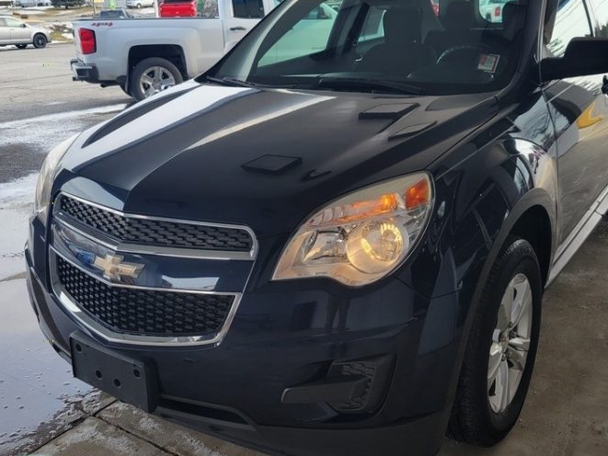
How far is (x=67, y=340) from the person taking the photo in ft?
7.16

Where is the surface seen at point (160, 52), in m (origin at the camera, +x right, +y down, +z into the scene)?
(-2.13, -2.61, 9.87)

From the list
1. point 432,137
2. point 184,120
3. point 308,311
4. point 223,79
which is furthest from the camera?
point 223,79

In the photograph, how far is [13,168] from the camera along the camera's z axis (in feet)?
22.6

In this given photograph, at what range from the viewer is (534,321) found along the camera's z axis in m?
2.53

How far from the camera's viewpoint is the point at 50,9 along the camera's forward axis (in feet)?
239

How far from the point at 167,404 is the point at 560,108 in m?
1.89

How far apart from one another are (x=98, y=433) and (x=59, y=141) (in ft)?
20.2

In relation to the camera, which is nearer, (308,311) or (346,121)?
(308,311)

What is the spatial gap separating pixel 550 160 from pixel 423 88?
22.0 inches

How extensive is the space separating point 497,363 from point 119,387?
1.24 meters

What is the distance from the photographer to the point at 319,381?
181 centimetres

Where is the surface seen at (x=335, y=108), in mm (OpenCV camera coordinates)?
(118, -451, 2521)

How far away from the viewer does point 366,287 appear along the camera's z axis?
1790mm

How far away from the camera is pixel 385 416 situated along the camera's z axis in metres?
1.84

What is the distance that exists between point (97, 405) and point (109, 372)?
855 mm

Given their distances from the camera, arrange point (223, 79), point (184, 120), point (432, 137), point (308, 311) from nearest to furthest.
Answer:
1. point (308, 311)
2. point (432, 137)
3. point (184, 120)
4. point (223, 79)

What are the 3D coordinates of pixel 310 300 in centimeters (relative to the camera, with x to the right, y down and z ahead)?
(2, 19, 179)

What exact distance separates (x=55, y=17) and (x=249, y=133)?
206 feet

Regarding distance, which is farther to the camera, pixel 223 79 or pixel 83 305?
pixel 223 79

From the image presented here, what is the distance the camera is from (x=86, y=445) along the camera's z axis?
8.33 feet

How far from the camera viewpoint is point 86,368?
2.12 metres

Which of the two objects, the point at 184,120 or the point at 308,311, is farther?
the point at 184,120
